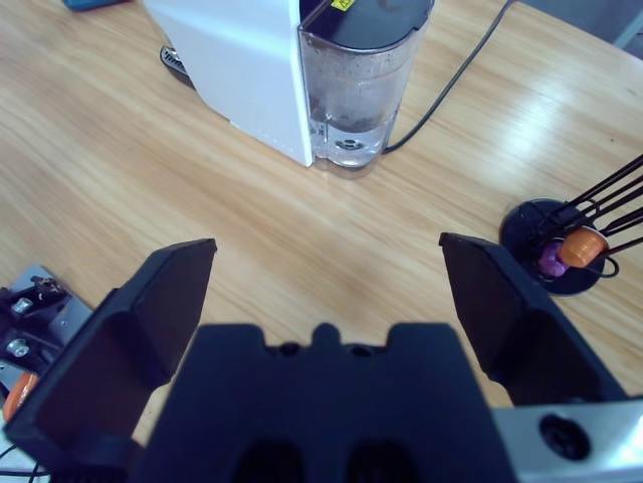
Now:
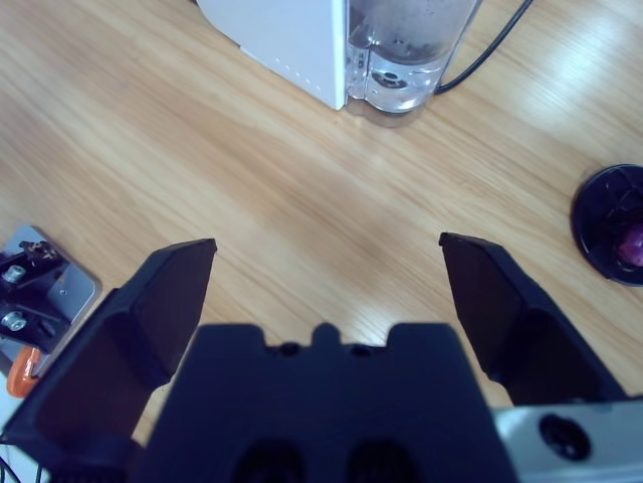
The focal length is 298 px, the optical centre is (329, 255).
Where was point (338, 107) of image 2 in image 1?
[307, 164]
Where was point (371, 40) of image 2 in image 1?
[327, 116]
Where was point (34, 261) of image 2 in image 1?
[42, 293]
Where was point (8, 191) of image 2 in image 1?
[20, 237]
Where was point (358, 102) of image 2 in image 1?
[323, 160]
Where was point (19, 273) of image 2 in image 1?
[27, 304]
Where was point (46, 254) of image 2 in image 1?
[53, 288]
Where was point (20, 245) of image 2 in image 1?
[31, 279]
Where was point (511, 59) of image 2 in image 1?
[441, 126]
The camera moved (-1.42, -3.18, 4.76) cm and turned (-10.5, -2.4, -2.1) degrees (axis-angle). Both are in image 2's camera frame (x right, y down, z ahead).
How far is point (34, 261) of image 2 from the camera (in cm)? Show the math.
In image 1: (42, 293)
Lens distortion: too large to triangulate
Depth ~ 25.8 cm
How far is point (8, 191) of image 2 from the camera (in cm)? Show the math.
In image 1: (20, 237)
Lens distortion: too large to triangulate
Depth ~ 30.2 cm
